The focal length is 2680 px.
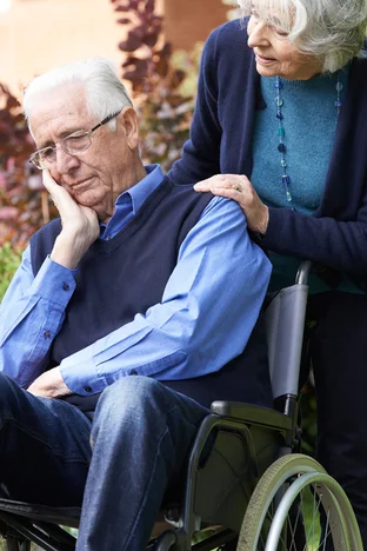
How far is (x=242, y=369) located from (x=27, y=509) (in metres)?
0.80

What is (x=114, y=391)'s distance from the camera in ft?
19.2

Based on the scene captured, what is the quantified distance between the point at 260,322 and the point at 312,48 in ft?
2.48

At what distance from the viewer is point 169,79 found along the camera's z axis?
12455 millimetres

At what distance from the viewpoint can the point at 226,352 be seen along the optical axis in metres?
6.63

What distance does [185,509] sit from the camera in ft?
19.2

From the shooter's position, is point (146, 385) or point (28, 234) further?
point (28, 234)

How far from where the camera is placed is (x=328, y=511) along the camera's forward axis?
22.4 feet

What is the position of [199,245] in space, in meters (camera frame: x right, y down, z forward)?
(0.04, -0.08, 6.72)

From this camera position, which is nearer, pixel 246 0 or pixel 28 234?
pixel 246 0

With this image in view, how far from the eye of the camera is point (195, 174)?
7825 mm

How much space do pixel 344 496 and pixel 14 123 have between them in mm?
5912

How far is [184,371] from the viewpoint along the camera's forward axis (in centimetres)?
656

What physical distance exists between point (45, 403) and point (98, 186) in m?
1.01

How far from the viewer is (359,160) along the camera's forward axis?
278 inches

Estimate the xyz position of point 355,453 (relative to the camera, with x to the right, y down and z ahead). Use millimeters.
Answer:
(480, 497, 7460)

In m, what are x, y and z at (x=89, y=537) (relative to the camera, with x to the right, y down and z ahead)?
(-0.19, 0.54, 5.49)

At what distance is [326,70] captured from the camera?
22.9ft

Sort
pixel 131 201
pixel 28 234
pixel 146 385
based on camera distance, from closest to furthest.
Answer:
pixel 146 385, pixel 131 201, pixel 28 234

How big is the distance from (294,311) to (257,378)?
1.08 feet

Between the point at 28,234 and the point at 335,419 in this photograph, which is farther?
the point at 28,234

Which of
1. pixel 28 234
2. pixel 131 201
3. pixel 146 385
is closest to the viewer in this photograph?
pixel 146 385

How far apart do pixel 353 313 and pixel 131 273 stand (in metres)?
0.81
